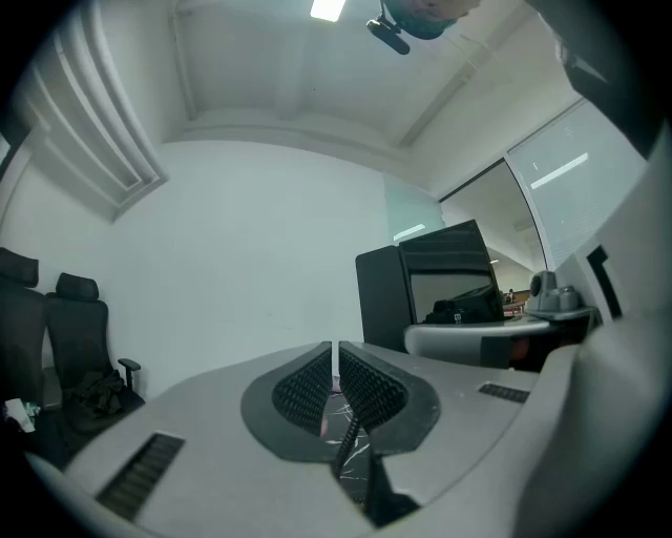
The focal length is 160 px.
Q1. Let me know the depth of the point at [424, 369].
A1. I'd say 6.4 cm.

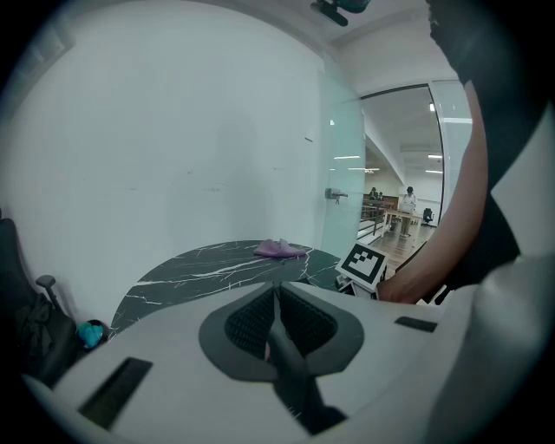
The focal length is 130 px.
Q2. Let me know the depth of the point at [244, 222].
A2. I'd say 73.2 cm.

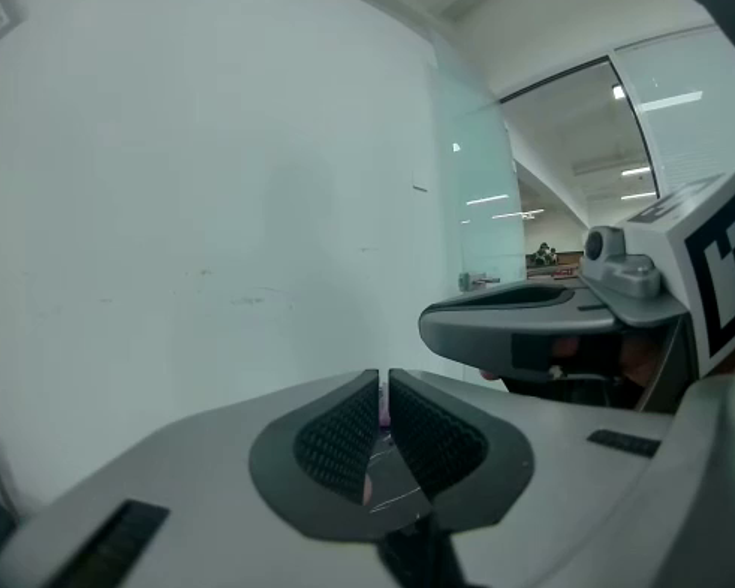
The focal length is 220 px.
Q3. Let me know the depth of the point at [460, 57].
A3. I'd say 90.8 cm.

